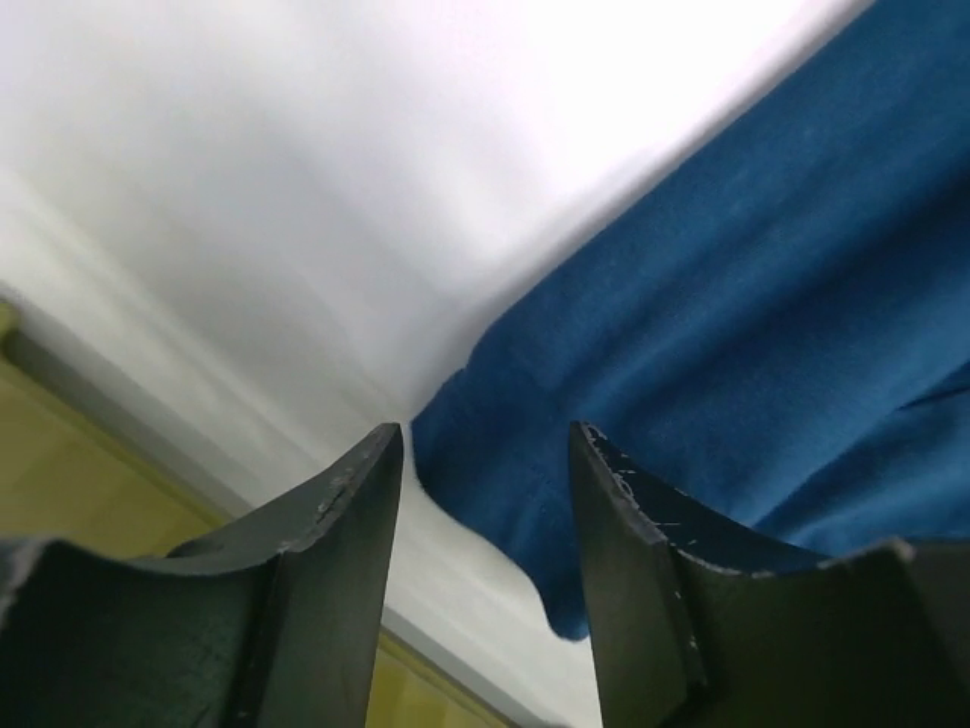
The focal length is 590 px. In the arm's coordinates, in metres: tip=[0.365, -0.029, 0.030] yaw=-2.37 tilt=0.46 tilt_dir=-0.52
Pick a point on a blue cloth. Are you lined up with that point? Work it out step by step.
Blue cloth: at (760, 332)
Spot straight below the gripper: (485, 404)
Offset right in the picture ≈ 0.070 m
Offset up in the picture ≈ 0.024 m
Picture right, in the arm's axes = (cos(yaw), sin(yaw)) = (cos(-2.37), sin(-2.37)) = (-0.717, -0.697)
Picture up, in the arm's axes = (-sin(yaw), cos(yaw)) = (0.697, -0.717)
Move = offset right × picture right + offset up × picture up = 0.070 × (-0.717, -0.697) + 0.024 × (0.697, -0.717) = (-0.033, -0.066) m
New position = tip + move = (0.365, -0.029) + (-0.033, -0.066) = (0.332, -0.095) m
Length of the move = √((-0.033)² + (-0.066)²) = 0.074 m
Lined up (within 0.02 m)? 0.074 ≥ 0.02, so no
